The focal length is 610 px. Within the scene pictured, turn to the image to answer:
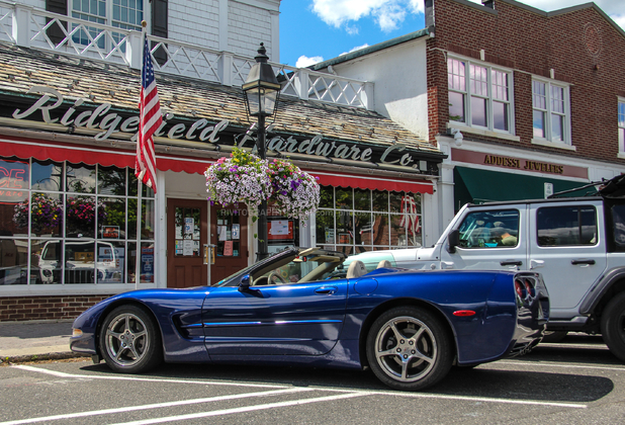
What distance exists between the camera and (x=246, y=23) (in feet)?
58.7

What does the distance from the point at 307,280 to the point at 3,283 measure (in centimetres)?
606

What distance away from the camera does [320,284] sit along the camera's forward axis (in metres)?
5.20

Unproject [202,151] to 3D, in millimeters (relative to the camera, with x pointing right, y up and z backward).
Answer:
(-1998, 1114, -11029)

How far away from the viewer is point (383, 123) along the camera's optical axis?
52.1ft

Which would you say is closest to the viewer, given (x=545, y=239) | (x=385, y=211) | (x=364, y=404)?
(x=364, y=404)

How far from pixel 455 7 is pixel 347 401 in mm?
13703

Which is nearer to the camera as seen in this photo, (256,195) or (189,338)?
(189,338)

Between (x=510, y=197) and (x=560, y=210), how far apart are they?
30.3ft

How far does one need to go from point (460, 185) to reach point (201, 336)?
11065mm

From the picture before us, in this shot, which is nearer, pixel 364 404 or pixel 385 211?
pixel 364 404

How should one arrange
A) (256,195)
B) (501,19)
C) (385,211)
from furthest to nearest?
(501,19) → (385,211) → (256,195)

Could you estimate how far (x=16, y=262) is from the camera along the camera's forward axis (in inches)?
374

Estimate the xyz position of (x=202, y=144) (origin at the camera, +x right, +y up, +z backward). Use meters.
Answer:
(-2.02, 1.26, -11.14)

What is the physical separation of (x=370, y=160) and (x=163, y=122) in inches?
198

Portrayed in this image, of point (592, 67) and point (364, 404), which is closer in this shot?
point (364, 404)

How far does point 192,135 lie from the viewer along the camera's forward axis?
11.0 meters

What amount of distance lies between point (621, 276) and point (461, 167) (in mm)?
9293

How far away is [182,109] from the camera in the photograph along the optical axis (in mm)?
11340

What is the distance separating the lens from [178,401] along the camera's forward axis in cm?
461

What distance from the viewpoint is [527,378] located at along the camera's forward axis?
211 inches

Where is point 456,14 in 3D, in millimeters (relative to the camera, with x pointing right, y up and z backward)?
(3781, 5188, -15926)

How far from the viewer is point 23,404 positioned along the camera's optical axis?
465cm
